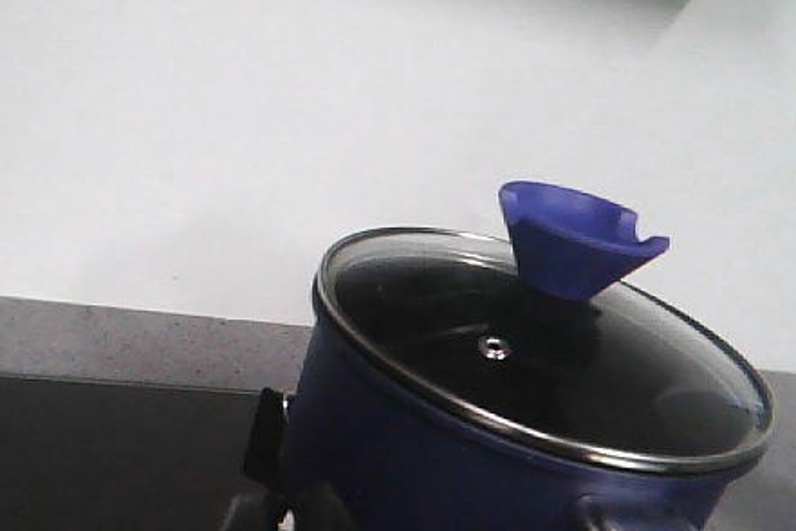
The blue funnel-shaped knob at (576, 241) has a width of 45 millimeters.
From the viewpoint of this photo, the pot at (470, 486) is 273 millimeters away.
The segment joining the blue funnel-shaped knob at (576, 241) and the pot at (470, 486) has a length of 86 millimeters.
